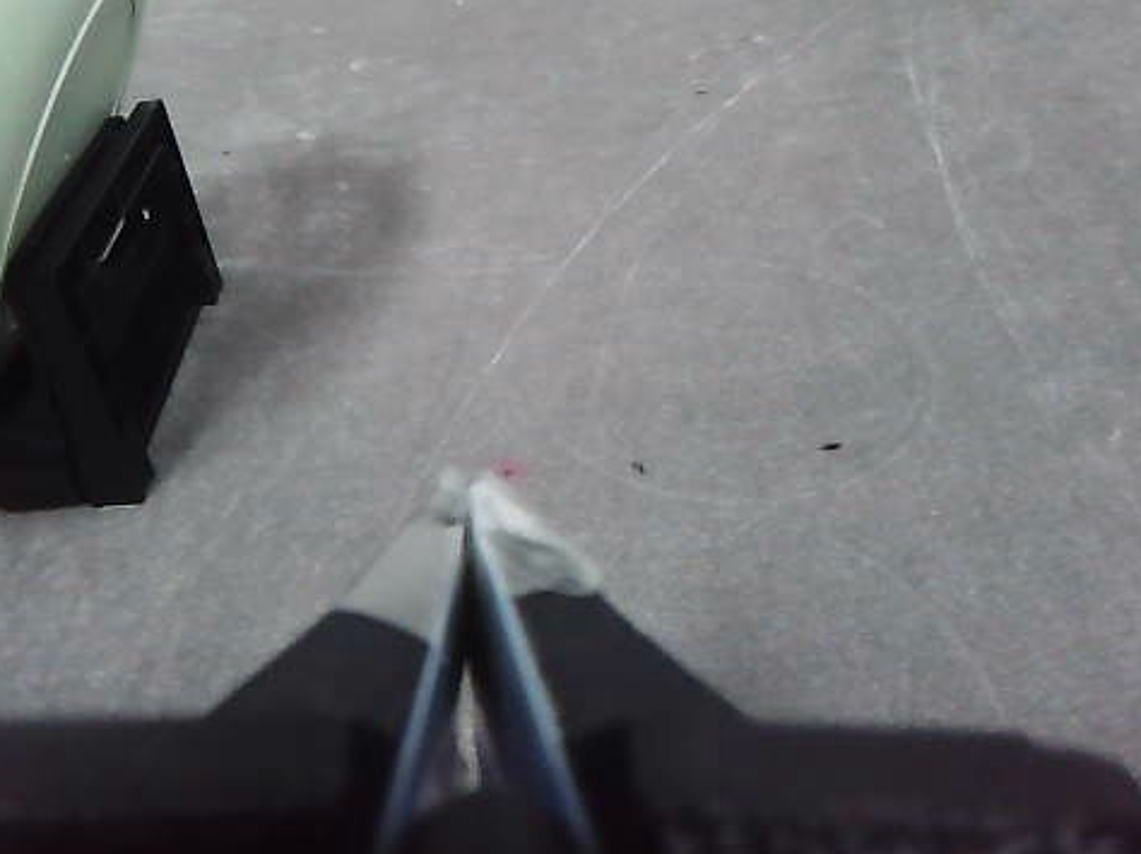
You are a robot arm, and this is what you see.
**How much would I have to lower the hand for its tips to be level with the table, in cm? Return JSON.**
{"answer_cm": 11.8}

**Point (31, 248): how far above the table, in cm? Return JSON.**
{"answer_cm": 8.8}

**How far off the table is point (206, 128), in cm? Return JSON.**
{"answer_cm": 0.0}

